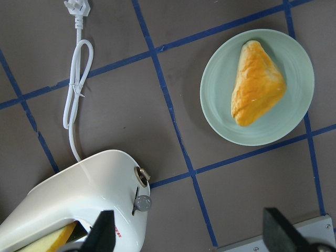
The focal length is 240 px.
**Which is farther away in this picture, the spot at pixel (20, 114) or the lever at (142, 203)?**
spot at pixel (20, 114)

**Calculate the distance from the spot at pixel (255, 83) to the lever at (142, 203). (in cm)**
25.4

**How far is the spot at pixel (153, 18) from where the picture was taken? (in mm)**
403

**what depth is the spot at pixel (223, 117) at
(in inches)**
17.6

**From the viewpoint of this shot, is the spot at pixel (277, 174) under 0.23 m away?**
nope

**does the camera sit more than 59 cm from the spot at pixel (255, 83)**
nope

